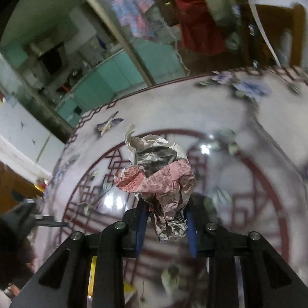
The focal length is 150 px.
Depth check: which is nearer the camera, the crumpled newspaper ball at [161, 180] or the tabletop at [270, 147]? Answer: crumpled newspaper ball
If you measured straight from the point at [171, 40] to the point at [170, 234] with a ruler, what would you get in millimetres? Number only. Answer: 900
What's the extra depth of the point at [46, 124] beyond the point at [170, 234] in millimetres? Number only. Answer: 1491
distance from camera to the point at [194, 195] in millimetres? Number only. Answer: 177
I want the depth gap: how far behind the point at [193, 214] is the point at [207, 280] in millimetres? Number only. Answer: 20
